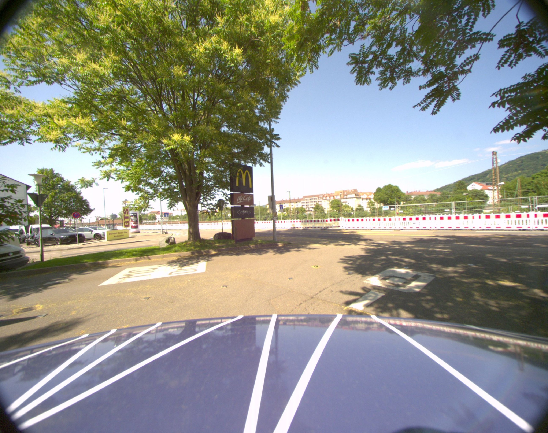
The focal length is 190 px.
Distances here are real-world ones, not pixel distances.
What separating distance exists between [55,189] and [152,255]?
67.1m

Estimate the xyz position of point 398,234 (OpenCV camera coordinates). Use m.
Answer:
(8.88, 1.11, 13.80)

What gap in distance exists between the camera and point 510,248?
7.86m

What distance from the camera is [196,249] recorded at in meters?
9.02

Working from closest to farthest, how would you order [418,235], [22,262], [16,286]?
1. [16,286]
2. [22,262]
3. [418,235]

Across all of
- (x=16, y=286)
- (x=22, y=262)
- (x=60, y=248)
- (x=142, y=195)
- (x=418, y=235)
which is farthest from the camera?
(x=60, y=248)

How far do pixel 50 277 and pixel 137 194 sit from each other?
7.68 metres

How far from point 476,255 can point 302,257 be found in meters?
5.98

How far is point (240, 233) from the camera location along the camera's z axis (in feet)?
34.6

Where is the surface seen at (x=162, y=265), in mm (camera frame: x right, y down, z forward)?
(-4181, 1727, 7159)

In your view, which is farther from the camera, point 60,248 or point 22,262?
point 60,248

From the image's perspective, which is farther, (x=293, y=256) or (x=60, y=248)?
(x=60, y=248)

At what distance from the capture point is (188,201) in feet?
31.1

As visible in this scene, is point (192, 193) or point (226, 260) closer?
point (226, 260)

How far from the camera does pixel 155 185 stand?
12332mm

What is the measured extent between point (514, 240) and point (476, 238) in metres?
1.32

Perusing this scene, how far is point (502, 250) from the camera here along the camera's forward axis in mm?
7561

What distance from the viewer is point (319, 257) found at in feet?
23.6

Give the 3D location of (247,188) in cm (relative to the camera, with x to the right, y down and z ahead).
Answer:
(-159, -171, 1097)

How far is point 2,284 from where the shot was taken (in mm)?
5483

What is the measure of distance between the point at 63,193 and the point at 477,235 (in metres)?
77.4

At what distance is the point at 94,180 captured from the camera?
399 inches

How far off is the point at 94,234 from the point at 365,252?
2891cm
